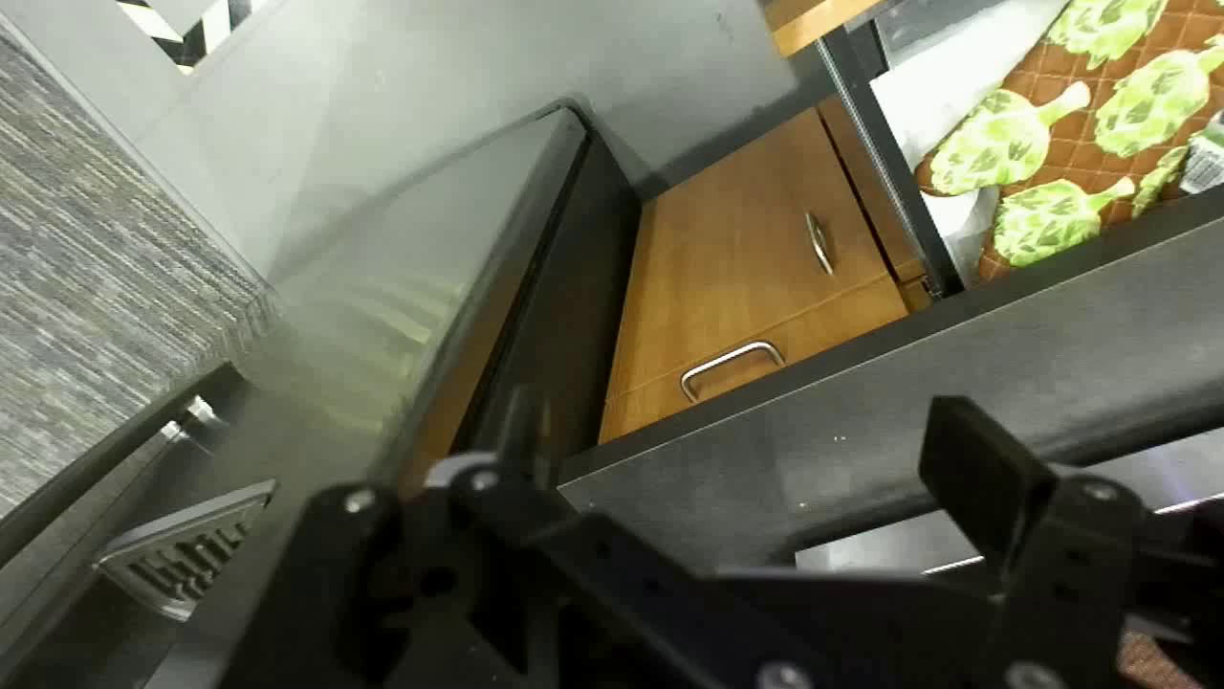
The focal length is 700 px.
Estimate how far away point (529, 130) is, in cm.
127.4
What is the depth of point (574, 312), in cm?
89.5
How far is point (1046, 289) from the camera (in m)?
0.51
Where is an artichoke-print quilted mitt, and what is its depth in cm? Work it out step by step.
Position in the image: (992, 154)
Endpoints: (976, 106), (1040, 164)
Span in the image = sqrt((1040 - 976)^2 + (164 - 106)^2) = 86 px
Actual span: about 6.6 cm
Distance from the camera = focal length * actual span / span in the image = 700 * 6.6 / 86 = 53.7 cm
